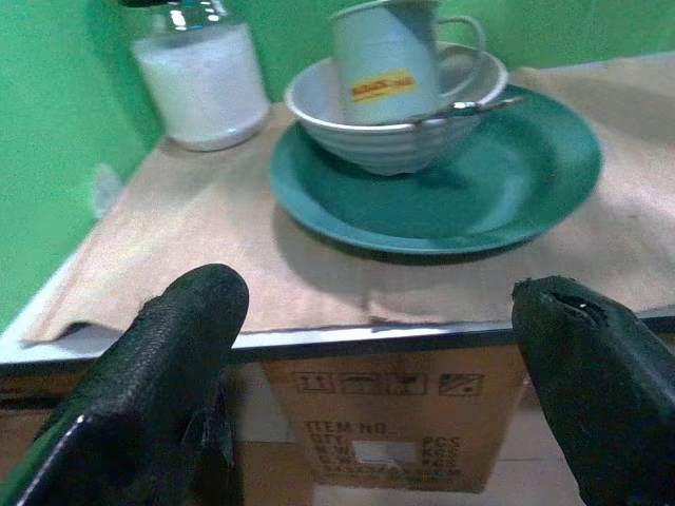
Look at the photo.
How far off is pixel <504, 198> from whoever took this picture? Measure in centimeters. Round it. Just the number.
30

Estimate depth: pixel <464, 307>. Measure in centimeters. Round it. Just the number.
24

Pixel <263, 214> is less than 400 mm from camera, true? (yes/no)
Yes.

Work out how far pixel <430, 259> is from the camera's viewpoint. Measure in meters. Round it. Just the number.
0.27

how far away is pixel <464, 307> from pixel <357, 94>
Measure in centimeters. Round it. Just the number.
17

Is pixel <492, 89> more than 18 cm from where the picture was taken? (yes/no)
Yes.

